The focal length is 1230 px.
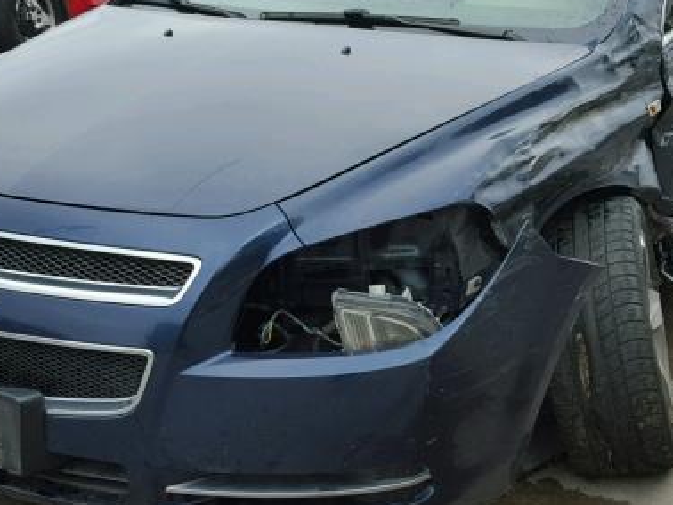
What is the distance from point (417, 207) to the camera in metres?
2.48

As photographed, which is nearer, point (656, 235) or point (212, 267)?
point (212, 267)

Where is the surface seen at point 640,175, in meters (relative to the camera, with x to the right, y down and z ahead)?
(0.76, -0.19, 3.09)

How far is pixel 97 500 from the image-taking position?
2.54 m

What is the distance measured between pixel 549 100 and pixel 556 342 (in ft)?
2.03

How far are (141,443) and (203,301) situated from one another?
1.02ft

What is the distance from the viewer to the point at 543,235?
2.88 metres

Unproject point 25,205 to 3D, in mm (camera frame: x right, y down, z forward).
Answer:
(-642, -98, 2551)

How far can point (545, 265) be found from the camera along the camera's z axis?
2.59 m

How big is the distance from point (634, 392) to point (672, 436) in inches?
8.4

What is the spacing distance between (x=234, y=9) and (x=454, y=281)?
1506 mm

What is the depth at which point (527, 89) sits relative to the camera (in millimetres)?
2890

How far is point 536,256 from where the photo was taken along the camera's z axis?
2.57 m

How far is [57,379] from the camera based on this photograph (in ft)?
8.10

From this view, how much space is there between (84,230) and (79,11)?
25.8 feet

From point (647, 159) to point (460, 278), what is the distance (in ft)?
2.96

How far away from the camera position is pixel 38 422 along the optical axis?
8.05 feet

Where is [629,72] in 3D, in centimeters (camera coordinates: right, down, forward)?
(75, -47, 316)

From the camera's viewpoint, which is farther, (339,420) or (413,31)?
(413,31)

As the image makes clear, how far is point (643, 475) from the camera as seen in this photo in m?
3.12
